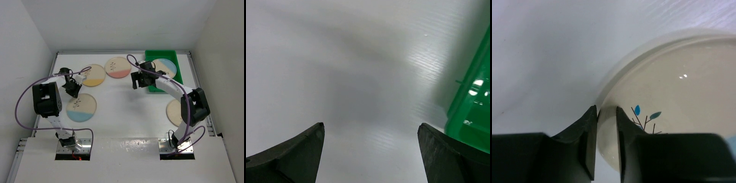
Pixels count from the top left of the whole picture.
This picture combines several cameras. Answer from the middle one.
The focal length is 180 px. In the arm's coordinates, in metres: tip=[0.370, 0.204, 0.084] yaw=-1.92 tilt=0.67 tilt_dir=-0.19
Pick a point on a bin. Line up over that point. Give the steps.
Bin: at (487, 112)
Where the gripper would land: (380, 103)
Error right in the picture ≈ 0.136 m
Error up in the picture ≈ -0.010 m
Picture right, in the arm's axes = (cos(yaw), sin(yaw)) = (cos(-1.92), sin(-1.92)) = (-0.342, -0.940)
Picture up, in the arm's axes = (-sin(yaw), cos(yaw)) = (0.940, -0.342)
Move = error right × picture right + error up × picture up = 0.136 × (-0.342, -0.940) + (-0.010) × (0.940, -0.342) = (-0.056, -0.124) m
Goal = tip + move = (0.370, 0.204) + (-0.056, -0.124) = (0.314, 0.080) m
Distance to move = √((-0.056)² + (-0.124)²) = 0.136 m
Lined up before the move (within 0.02 m)? 0.136 ≥ 0.02, so no
